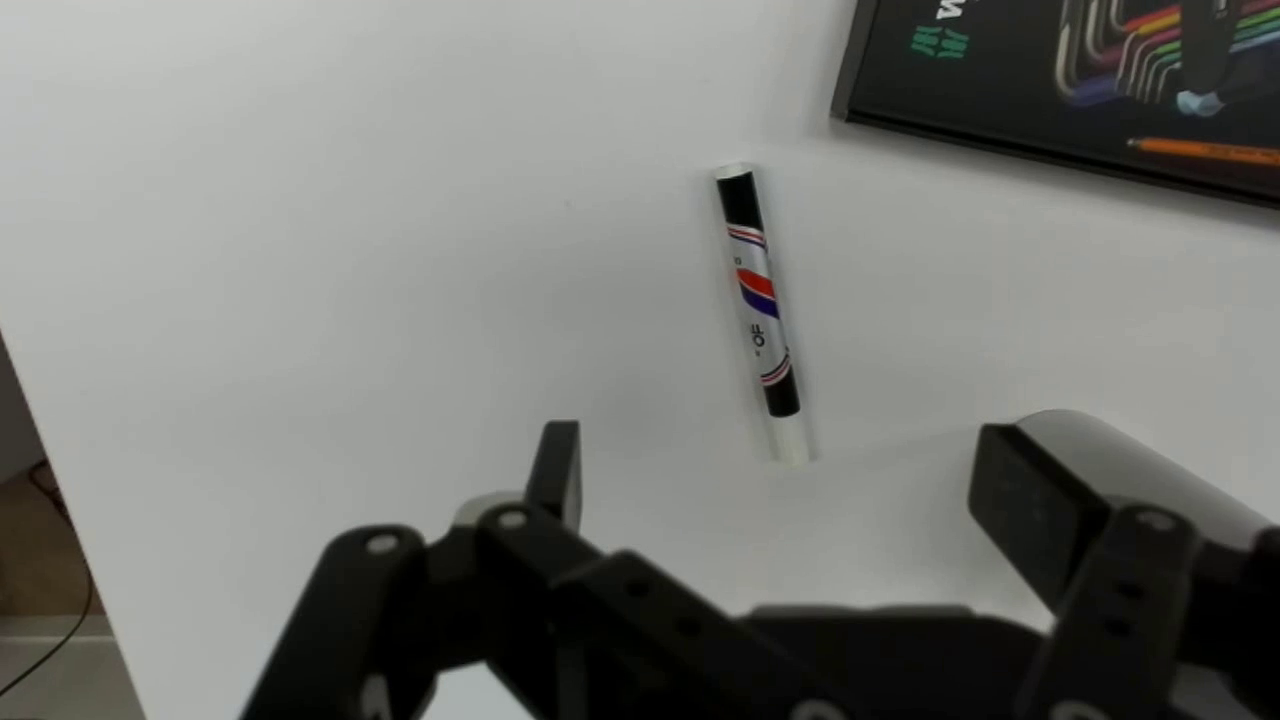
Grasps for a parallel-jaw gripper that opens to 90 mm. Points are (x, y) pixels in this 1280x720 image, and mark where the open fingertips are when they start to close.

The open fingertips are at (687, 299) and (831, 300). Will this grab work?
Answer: Yes

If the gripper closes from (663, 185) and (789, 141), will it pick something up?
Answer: No

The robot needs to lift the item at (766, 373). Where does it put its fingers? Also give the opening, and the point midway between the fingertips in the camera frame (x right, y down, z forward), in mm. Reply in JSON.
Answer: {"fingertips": [[724, 335], [807, 316]], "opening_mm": 39, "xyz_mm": [58, -18, 345]}

